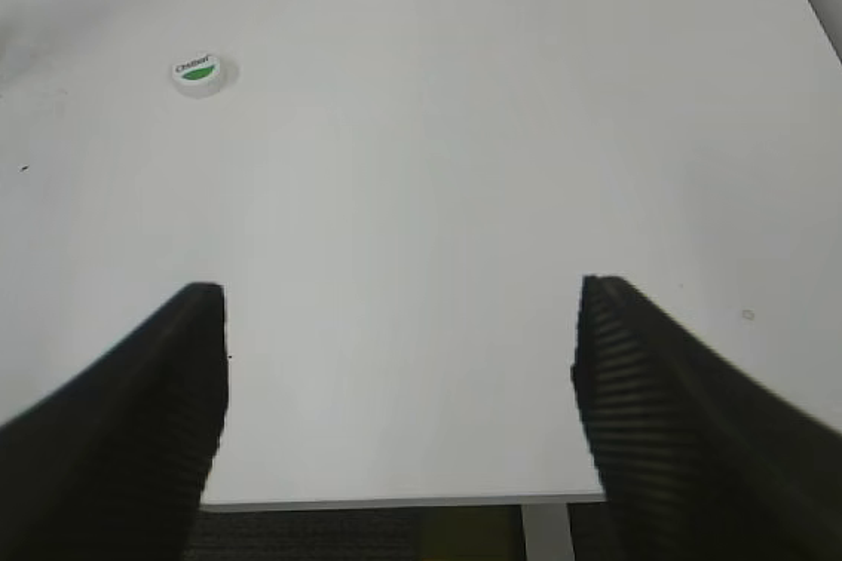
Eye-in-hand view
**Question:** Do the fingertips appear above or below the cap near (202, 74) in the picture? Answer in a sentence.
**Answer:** In the picture, the fingertips are below the cap near (202, 74).

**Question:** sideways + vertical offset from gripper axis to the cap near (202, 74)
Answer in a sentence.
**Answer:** Go 12.0 cm to the left and 5.2 cm down.

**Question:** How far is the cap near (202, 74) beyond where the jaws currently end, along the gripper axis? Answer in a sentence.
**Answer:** The cap near (202, 74) is 34.3 cm ahead.

